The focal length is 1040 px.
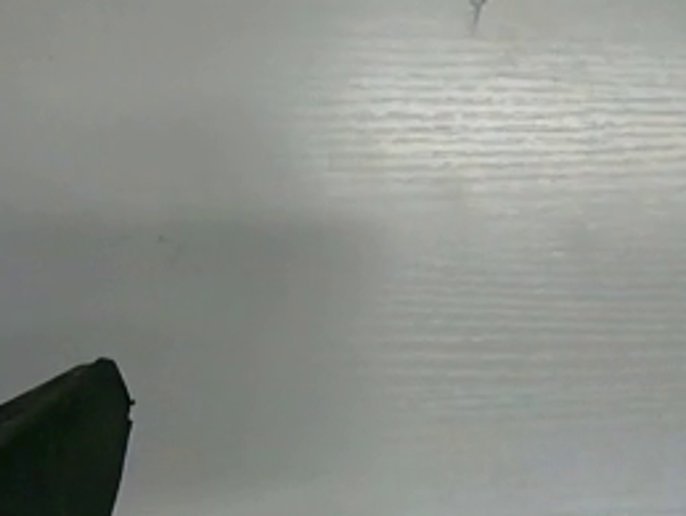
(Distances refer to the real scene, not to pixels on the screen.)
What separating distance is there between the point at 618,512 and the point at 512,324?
0.066 metres

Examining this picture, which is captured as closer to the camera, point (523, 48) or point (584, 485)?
point (523, 48)

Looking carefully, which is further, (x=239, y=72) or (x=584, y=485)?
(x=584, y=485)

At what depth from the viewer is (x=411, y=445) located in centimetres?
27.6

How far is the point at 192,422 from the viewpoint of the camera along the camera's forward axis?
265 mm

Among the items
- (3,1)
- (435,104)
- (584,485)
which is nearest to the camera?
(3,1)

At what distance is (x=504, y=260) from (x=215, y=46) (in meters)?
0.091

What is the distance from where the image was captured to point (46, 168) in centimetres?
25.0

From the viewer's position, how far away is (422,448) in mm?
277

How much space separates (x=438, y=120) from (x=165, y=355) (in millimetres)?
90

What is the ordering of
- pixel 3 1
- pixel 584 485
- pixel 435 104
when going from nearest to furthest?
pixel 3 1 < pixel 435 104 < pixel 584 485

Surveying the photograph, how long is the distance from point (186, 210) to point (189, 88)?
29 millimetres

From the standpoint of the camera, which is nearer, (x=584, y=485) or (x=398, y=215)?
(x=398, y=215)

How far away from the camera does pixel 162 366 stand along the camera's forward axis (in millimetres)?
262

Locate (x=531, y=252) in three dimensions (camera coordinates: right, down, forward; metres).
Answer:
(0.050, -0.001, 0.273)

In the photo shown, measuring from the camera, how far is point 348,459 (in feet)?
0.898

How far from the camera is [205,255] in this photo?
10.20 inches

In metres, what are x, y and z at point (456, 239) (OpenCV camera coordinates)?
(0.030, -0.005, 0.269)

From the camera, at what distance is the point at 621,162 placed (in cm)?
27.4

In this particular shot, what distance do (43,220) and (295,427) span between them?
0.080 metres

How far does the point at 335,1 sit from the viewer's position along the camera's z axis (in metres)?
0.255

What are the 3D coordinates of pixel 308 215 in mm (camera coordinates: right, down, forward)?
(-8, -11, 262)

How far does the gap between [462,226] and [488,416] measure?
5.3 centimetres
